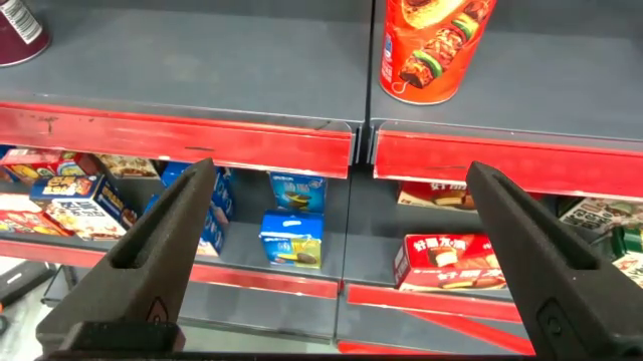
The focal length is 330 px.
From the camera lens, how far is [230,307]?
2.832 feet

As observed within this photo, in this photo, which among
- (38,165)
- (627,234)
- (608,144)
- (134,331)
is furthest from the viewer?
(38,165)

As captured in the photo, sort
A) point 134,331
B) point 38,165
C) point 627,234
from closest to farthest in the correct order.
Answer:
point 134,331, point 627,234, point 38,165

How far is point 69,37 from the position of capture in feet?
1.051

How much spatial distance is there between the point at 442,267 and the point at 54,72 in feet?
1.686

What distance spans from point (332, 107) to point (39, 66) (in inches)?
10.83

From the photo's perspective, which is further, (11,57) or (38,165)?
(38,165)

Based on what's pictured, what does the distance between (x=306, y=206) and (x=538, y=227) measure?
1.735 feet

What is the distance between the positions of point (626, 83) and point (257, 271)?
0.535 meters

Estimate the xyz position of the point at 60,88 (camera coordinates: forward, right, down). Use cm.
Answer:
(27.9, -22.6, -8.1)

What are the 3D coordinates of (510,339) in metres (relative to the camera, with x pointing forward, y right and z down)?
(0.818, 0.478, 0.398)

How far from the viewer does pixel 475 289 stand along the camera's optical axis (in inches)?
21.45

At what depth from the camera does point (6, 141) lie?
0.302 meters

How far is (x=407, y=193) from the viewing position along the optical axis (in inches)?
24.64

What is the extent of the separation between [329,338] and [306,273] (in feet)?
1.178

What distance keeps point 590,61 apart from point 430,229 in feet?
1.271

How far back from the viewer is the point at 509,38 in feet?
0.999

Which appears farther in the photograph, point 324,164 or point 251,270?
point 251,270

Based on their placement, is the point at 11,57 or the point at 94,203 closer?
the point at 11,57

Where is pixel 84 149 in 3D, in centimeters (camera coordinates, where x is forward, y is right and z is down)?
(28.9, -21.2, -2.9)

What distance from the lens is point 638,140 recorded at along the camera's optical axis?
0.237 meters

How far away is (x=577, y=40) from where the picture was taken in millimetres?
301

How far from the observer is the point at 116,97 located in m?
0.271
